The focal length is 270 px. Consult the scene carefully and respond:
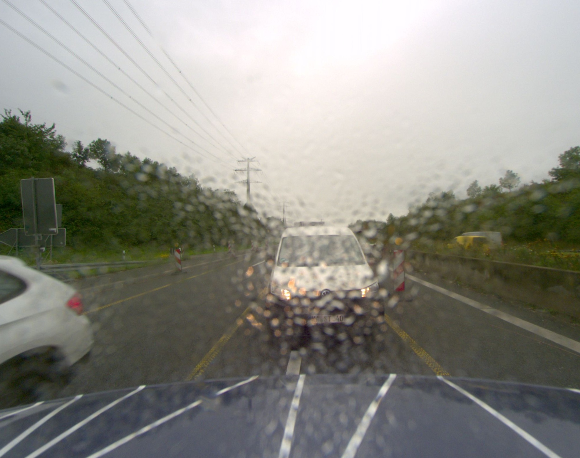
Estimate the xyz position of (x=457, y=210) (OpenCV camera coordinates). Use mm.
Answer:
(43482, -4795, 67524)

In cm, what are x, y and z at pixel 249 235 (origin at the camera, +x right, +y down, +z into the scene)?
(-959, 175, 6346)

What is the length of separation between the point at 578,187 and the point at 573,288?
54238mm

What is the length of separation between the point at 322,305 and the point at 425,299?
12.6 ft

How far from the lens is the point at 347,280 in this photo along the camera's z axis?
4018mm

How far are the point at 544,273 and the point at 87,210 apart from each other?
34.7 meters

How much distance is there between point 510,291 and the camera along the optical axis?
19.3 ft

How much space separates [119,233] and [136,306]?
27.4 meters

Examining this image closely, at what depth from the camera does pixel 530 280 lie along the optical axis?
5357mm

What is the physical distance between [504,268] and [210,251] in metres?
35.7

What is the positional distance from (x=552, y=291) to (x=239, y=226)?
59315 millimetres

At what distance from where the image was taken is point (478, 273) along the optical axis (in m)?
7.21

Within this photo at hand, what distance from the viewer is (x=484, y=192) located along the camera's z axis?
222 feet

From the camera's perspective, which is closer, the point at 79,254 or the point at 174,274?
the point at 174,274

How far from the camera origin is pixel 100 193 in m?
30.2

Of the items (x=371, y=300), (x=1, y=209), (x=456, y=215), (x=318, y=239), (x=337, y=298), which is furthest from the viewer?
(x=456, y=215)

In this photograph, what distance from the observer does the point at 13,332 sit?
6.93 feet

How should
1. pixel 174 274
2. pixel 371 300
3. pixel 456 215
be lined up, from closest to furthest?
1. pixel 371 300
2. pixel 174 274
3. pixel 456 215

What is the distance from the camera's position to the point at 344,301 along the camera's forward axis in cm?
348

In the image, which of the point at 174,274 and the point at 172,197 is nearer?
the point at 174,274

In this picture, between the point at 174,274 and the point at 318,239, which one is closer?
the point at 318,239

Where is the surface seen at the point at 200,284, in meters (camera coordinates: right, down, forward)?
(-3.44, 2.16, 10.45)

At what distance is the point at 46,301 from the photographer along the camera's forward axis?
2472mm
